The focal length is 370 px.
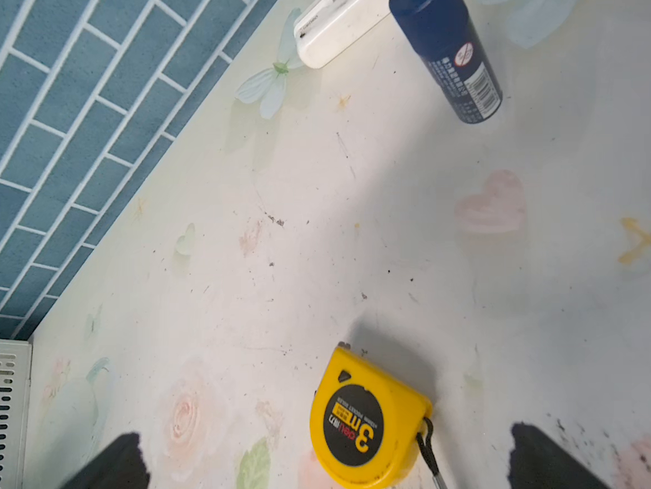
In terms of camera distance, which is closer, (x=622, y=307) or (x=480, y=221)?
(x=622, y=307)

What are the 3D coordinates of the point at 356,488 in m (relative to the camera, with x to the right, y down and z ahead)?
(0.014, 0.108, 0.183)

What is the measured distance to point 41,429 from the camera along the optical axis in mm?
480

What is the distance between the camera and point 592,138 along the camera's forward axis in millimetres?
185

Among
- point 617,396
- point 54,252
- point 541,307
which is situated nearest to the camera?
point 617,396

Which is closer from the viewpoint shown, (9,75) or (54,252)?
(9,75)

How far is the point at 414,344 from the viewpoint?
21.2 cm

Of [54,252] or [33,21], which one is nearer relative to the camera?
[33,21]

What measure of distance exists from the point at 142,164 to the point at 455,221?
45.1cm

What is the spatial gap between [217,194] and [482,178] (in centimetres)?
25.6

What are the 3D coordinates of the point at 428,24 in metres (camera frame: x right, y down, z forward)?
(0.043, -0.086, 0.154)

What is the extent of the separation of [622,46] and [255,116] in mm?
288

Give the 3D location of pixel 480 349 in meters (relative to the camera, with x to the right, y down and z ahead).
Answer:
(0.077, 0.048, 0.191)

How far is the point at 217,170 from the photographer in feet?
1.271

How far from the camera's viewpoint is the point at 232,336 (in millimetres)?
306

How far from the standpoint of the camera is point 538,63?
0.211 metres

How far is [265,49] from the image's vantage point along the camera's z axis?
15.47 inches

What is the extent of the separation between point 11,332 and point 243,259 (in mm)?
560

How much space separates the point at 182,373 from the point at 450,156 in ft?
0.914

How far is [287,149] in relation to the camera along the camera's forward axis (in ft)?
1.069

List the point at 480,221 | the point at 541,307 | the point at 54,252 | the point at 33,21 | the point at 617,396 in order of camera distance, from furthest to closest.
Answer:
the point at 54,252 > the point at 33,21 > the point at 480,221 > the point at 541,307 > the point at 617,396

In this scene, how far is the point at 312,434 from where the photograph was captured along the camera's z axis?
0.204 m

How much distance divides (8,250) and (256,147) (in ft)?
1.384
